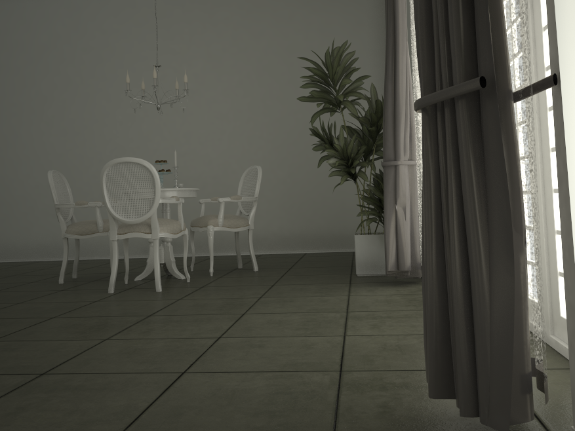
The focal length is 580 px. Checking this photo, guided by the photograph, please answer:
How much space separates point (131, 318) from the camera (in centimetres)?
356

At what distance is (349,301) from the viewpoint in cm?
380

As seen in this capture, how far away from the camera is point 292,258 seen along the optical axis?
6969 mm

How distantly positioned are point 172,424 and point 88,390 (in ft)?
1.73

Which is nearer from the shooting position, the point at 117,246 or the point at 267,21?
the point at 117,246

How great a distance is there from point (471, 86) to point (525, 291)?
581 millimetres

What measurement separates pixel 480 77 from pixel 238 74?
6.54m

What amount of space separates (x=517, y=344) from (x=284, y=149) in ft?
20.5

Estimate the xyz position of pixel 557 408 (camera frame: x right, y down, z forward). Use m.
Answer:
(0.81, 0.58, 1.78)

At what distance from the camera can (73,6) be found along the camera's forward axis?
7.99 meters

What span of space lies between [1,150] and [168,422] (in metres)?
7.49

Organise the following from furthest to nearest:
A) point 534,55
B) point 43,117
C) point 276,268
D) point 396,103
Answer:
point 43,117, point 276,268, point 396,103, point 534,55

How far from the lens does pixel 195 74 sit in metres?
7.79

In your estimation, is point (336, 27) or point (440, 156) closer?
point (440, 156)

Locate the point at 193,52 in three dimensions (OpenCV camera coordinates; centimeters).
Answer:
(-128, -222, 779)

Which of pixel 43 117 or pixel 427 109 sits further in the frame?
pixel 43 117

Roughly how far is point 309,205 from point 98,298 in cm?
373

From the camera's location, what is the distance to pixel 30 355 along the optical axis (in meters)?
2.74

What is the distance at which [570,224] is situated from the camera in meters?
1.47

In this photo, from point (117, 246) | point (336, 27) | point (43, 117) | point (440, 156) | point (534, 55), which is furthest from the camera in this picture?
point (43, 117)

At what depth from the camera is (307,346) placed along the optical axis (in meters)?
2.68

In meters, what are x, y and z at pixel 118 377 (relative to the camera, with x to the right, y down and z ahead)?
(-0.65, 0.63, 2.31)

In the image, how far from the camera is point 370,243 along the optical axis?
16.6ft
